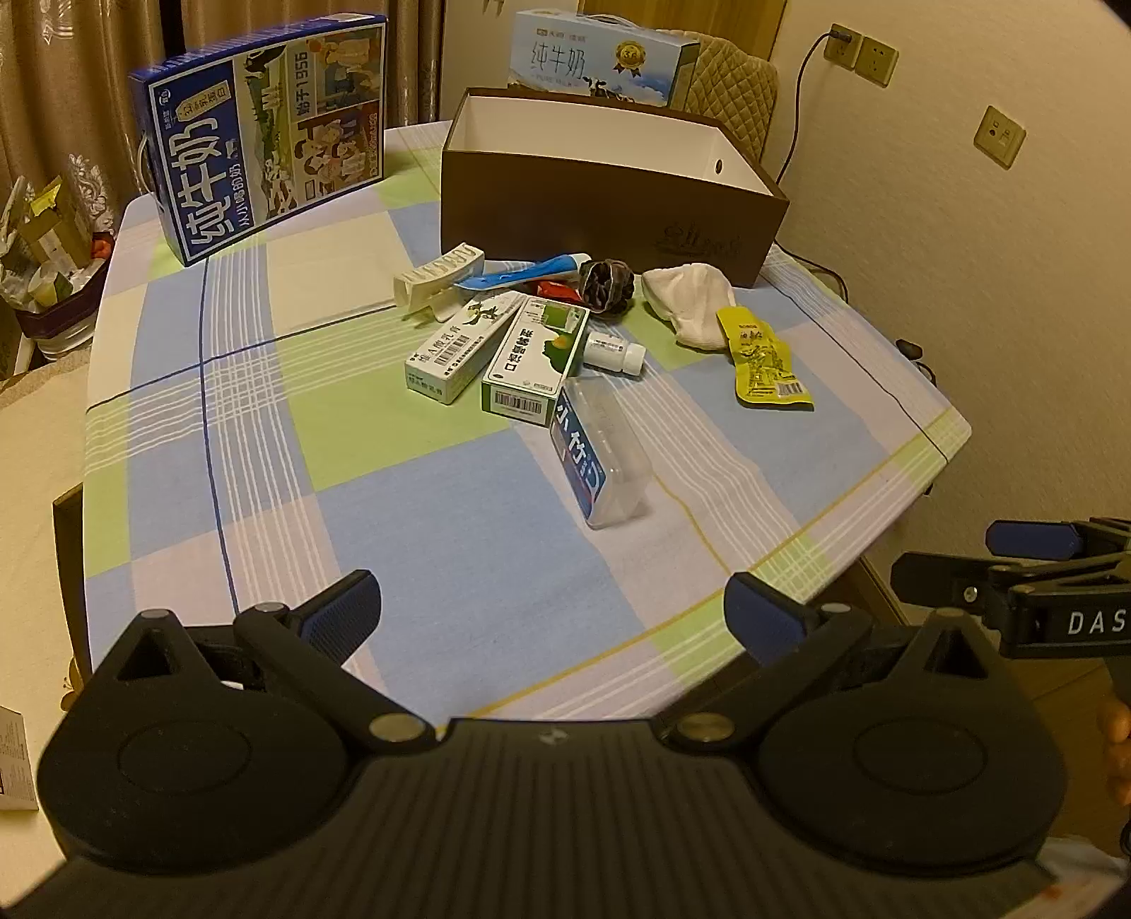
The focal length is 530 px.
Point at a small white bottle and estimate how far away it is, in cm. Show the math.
Location: (606, 352)
Edges: (584, 346), (642, 361)
Apparent size = √((642 − 584)² + (361 − 346)²) = 60 px
Physical size ≈ 4.9 cm
Distance = focal length × physical size ÷ apparent size = 530 × 4.9 ÷ 60 = 43.3 cm
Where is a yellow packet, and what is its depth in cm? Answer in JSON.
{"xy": [763, 377], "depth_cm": 44.0}
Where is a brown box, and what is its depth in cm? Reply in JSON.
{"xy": [539, 174], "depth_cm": 44.0}
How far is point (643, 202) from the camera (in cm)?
46.9
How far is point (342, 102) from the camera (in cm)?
48.0
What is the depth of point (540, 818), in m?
0.04
